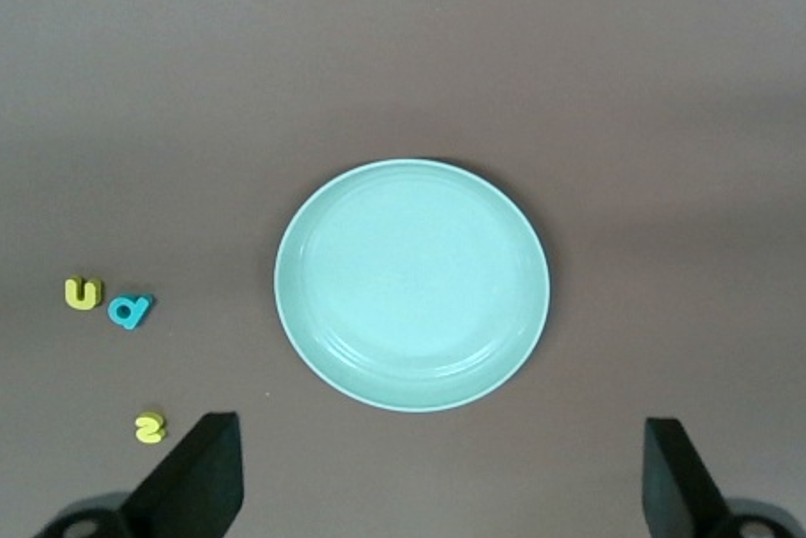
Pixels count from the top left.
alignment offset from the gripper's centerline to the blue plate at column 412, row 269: 4.7 centimetres left / 4.5 centimetres down
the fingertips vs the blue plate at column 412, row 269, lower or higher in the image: lower
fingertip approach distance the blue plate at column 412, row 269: 34.5 centimetres
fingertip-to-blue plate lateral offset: 4.7 centimetres left
